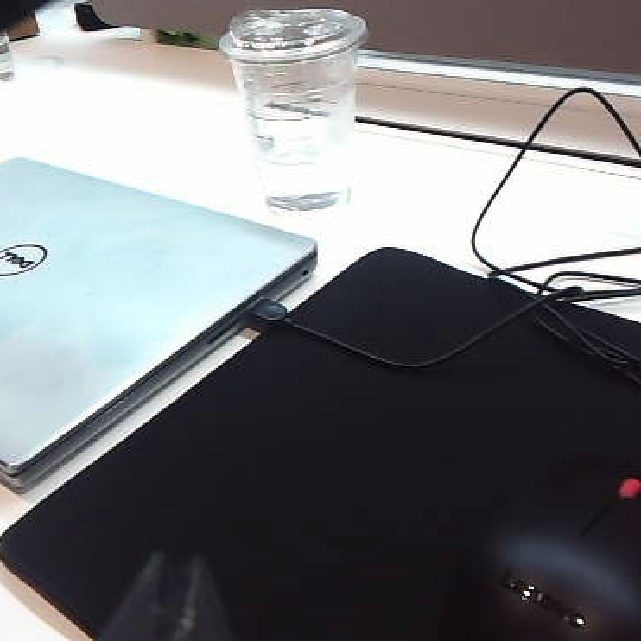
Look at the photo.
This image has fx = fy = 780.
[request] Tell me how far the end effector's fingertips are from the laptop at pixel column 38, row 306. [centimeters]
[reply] 36.4
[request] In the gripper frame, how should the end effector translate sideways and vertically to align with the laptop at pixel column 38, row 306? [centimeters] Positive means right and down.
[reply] -11.8, 16.0
